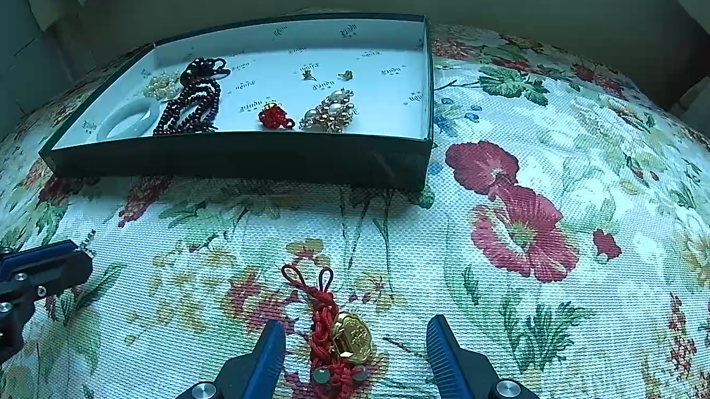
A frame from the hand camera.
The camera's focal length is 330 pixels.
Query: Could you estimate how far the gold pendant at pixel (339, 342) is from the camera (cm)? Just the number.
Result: 12.1
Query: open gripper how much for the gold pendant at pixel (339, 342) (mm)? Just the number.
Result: 15
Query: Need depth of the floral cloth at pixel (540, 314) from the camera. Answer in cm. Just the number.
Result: 13.0
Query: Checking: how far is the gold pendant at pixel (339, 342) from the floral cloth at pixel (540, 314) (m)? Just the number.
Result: 0.090
